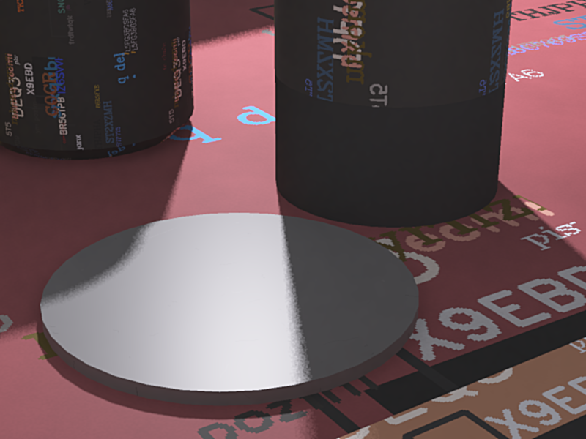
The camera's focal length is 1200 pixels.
Q1. depth of the spot at (535, 162)
(Unit: centimetres)
A1. 42.8

Q2. Find the depth of the coaster @ (229, 309). (Unit: centimetres)
A2. 32.0

Q3. Depth of the spot at (448, 159) from the viewer? (Unit: centimetres)
A3. 37.1

Q4. Depth of the spot at (439, 148) from the viewer? (Unit: centimetres)
A4. 36.8

Q5. When you look at this picture and think about how far things are from the camera, which would you say is nearer, the spot at (6, 314) or the spot at (559, 43)?
A5. spot at (6, 314)

